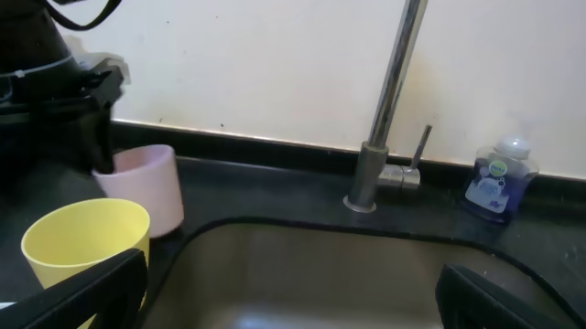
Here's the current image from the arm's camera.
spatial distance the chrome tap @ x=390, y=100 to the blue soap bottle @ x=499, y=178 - 218 mm
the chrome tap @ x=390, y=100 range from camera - 371 mm
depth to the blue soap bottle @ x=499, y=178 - 436 mm
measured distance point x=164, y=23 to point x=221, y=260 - 342 mm
